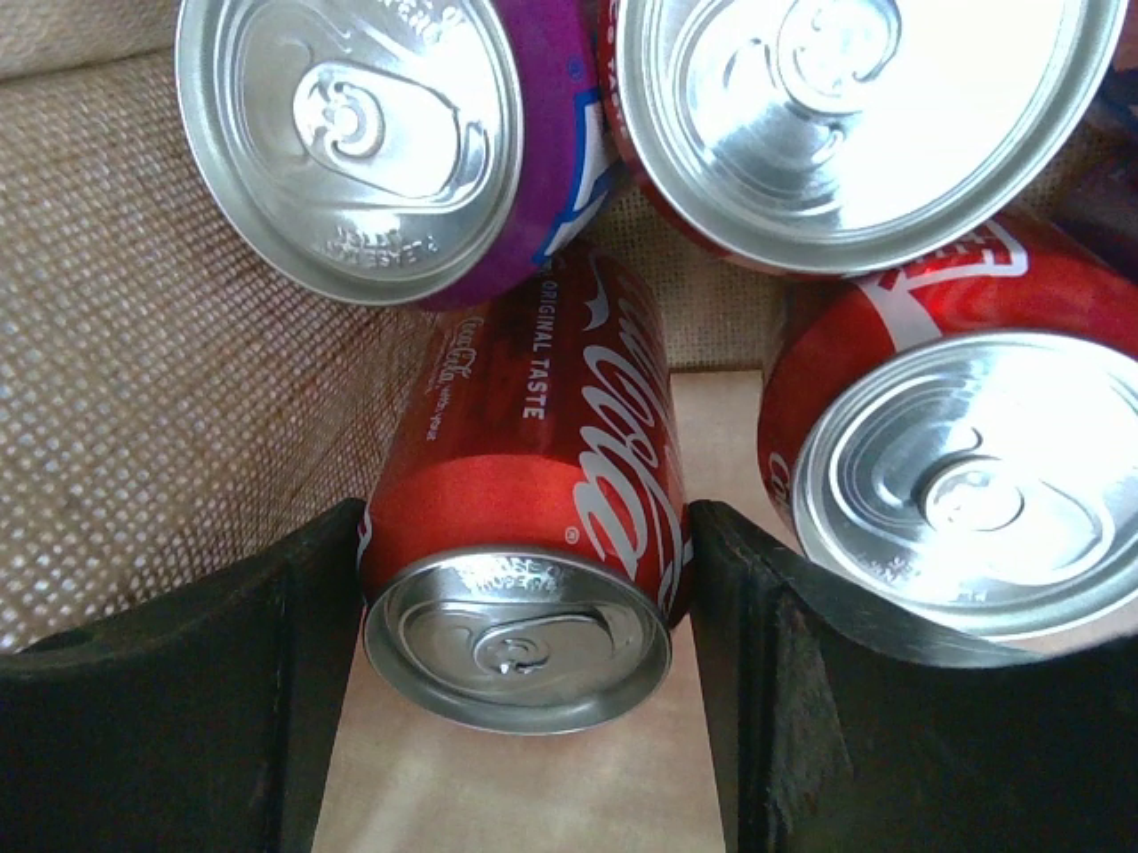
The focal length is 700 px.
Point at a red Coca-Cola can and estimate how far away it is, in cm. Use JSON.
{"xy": [527, 546], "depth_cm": 10.4}
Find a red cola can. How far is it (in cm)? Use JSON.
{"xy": [950, 416], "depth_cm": 9.7}
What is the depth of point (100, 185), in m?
0.108
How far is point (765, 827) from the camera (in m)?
0.096
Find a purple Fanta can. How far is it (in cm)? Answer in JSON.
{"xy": [400, 150], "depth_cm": 9.8}
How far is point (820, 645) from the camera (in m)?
0.077
